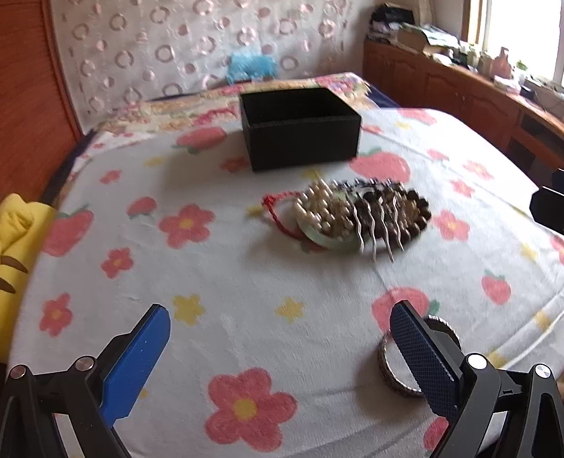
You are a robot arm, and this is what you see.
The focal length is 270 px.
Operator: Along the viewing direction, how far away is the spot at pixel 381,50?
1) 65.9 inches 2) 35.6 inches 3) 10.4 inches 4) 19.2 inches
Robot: 1)
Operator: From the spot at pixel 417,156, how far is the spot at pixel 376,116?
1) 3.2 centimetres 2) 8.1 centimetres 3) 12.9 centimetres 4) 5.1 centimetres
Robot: 3)
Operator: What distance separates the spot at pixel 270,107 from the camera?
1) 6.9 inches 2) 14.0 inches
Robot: 2)
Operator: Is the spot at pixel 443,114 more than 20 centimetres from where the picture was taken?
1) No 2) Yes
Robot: 2)
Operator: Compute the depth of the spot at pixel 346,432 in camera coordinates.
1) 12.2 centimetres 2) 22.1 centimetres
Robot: 1)
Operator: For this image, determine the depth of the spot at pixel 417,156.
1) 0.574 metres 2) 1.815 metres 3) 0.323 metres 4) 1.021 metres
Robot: 3)
